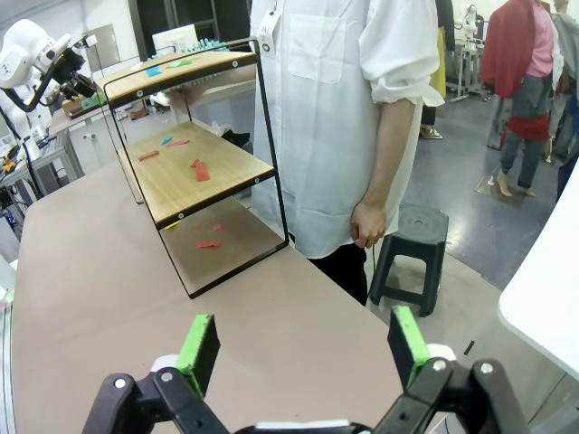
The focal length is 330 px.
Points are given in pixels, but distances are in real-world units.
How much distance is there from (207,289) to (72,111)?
2.318 metres

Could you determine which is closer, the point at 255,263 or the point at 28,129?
the point at 255,263

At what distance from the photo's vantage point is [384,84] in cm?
51.6

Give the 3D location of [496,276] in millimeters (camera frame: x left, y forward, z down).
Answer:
(-1114, 1503, 278)

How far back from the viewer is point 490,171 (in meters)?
2.329

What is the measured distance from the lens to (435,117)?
3.378 m

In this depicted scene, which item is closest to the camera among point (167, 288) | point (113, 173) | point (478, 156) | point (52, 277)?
point (167, 288)

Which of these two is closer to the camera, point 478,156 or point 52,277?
point 52,277

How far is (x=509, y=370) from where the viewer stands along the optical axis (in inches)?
42.06

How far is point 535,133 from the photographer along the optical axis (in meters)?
1.707

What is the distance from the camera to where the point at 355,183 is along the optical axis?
27.37 inches

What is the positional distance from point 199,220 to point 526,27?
204.0 cm

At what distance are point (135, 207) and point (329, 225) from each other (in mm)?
499

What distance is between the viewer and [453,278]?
5.084ft

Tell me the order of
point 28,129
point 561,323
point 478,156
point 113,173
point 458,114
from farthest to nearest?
point 458,114 → point 478,156 → point 28,129 → point 113,173 → point 561,323

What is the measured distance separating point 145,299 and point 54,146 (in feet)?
7.342

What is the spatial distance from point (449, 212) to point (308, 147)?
5.439 ft

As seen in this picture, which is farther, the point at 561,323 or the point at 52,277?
the point at 52,277

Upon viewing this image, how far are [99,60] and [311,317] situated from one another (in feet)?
22.248

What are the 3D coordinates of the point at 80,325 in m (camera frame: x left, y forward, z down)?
(0.379, 0.488, 0.184)

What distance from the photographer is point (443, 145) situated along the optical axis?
2.781 meters

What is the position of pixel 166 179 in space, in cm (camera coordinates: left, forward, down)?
(21.2, 52.9, -7.7)

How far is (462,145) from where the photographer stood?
8.995 feet
